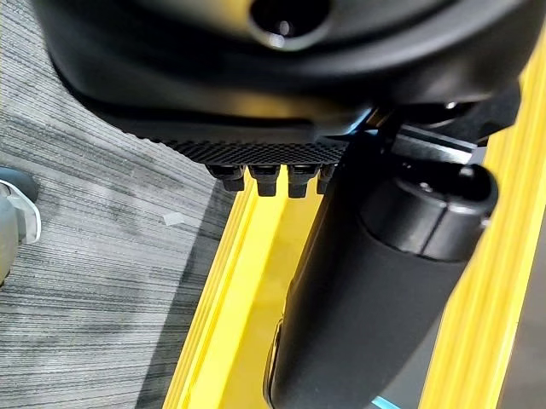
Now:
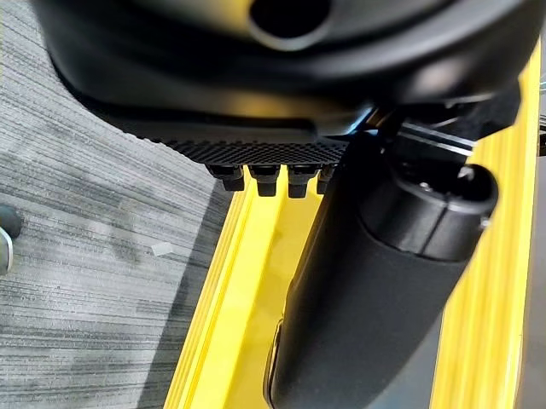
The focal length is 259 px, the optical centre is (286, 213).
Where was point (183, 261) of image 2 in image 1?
[193, 231]
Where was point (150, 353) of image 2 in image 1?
[162, 316]
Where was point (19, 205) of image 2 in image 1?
[35, 170]
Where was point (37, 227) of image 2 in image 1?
[54, 192]
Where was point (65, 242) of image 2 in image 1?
[80, 208]
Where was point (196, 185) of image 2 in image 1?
hidden
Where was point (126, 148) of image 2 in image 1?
hidden
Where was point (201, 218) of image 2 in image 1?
[211, 190]
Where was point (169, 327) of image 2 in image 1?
[179, 293]
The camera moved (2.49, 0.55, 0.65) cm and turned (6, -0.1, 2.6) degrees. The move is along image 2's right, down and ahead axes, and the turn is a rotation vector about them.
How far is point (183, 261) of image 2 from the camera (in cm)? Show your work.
Match in image 1: (193, 231)
Lens distortion: small
Without the rotation = (193, 231) rotated by (-6, 0.1, -2.6) degrees = (194, 263)
Disparity in x = 194 - 183 = 11 px
Pixels from centre = 194 - 286 = -92 px
Depth = (focal length * move right - pixels from centre * move ahead) / disparity = (259 * 2.49 - (-92) * 0.65) / 11 = (644.91 - (-59.8)) / 11 = 704.71 / 11 = 64.1 cm
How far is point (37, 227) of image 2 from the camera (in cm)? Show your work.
Match in image 1: (54, 192)
Lens distortion: small
Without the rotation = (54, 192) rotated by (-6, 0.1, -2.6) degrees = (55, 230)
Disparity in x = 55 - 37 = 18 px
Pixels from centre = 55 - 286 = -231 px
Depth = (focal length * move right - pixels from centre * move ahead) / disparity = (259 * 2.49 - (-231) * 0.65) / 18 = (644.91 - (-150.15)) / 18 = 795.06 / 18 = 44.2 cm
